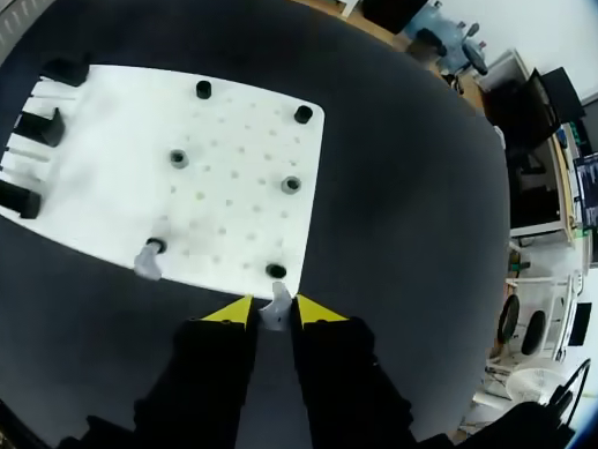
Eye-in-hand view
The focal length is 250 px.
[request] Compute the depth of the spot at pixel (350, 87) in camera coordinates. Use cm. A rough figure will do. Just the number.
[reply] 21
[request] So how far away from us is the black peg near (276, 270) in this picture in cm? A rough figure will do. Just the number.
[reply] 16
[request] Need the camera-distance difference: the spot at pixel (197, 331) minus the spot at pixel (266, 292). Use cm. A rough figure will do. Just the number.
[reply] -8
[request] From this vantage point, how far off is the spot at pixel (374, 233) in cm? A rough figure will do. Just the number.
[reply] 20
